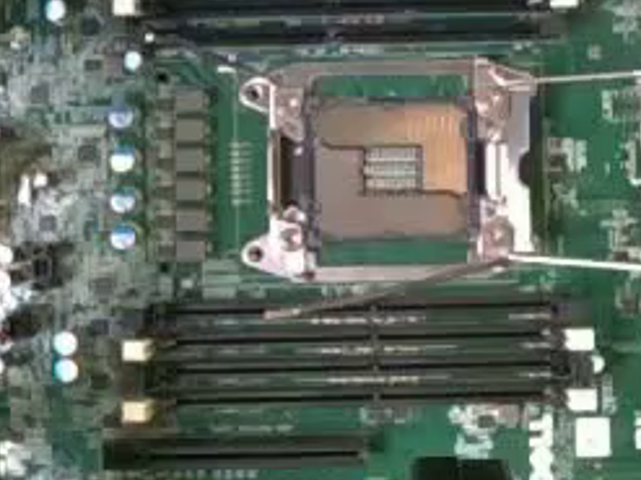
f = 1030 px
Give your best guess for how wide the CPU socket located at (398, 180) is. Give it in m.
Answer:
0.087 meters.
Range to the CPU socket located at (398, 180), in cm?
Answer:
35.6 centimeters.
